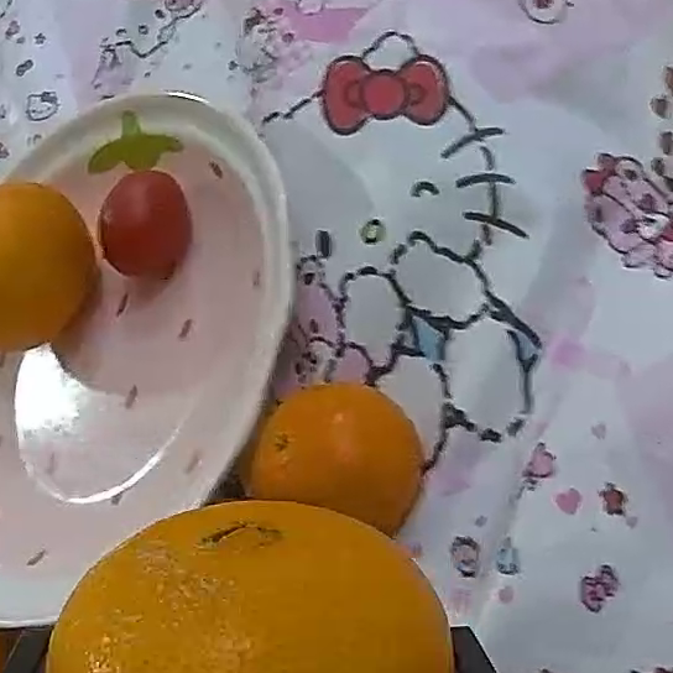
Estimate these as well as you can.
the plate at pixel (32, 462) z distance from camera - 286 mm
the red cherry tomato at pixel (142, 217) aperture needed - 32 mm
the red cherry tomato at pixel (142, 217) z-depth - 250 mm
